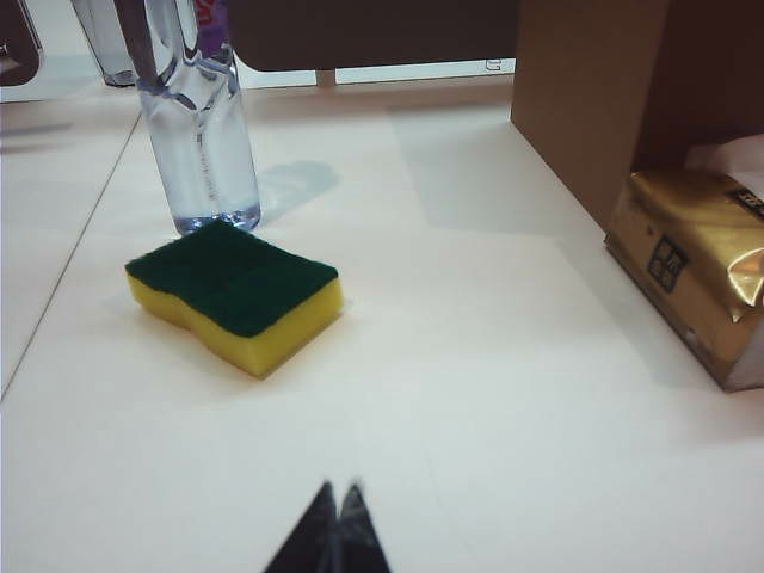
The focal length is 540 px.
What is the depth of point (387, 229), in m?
0.40
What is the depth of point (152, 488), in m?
0.23
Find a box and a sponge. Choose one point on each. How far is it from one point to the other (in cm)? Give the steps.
Box: at (627, 82), depth ≈ 34.0 cm
Sponge: at (253, 299), depth ≈ 28.5 cm
Gap in the image plane ≈ 25.7 cm
Depth gap = 34.0 − 28.5 = 5.5 cm
Total distance = √(gap in the image plane² + depth gap²) = √(25.7² + 5.5²) = 26.3 cm
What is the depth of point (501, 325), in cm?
31.3
